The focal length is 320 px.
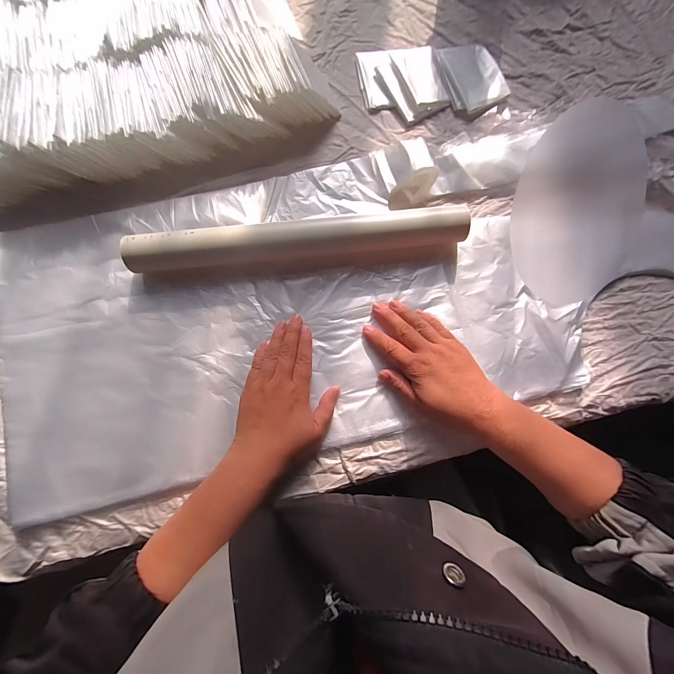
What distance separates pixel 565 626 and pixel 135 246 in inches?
17.75

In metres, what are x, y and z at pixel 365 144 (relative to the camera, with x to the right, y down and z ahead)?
(0.035, -0.237, 0.390)

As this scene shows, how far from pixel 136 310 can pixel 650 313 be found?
57.8cm

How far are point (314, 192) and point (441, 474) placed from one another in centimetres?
42.7

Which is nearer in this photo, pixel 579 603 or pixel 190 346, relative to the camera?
pixel 579 603

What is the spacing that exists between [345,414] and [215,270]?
0.692 ft

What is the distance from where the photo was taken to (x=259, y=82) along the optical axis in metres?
0.339

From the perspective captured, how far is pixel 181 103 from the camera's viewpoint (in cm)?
33.6

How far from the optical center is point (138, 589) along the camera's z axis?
235 millimetres

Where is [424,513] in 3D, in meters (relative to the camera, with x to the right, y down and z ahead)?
(0.072, 0.146, 0.262)

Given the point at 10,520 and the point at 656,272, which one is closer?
the point at 10,520

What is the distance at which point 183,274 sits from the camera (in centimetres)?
34.3

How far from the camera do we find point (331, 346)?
35.0cm

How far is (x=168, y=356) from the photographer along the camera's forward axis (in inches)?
13.37

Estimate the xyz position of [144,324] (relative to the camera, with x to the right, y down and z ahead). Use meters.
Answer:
(-0.210, -0.014, 0.346)

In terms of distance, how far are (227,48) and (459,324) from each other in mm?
394

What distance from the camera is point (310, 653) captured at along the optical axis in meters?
0.137

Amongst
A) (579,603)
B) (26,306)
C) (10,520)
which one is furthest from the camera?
(26,306)

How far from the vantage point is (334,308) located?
35.5 cm

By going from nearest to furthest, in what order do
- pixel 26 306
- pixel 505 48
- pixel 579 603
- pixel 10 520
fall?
pixel 579 603 < pixel 10 520 < pixel 26 306 < pixel 505 48

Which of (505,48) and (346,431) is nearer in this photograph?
(346,431)

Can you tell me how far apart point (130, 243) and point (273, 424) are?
0.234 meters

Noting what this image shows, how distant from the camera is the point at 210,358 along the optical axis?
34.2 centimetres
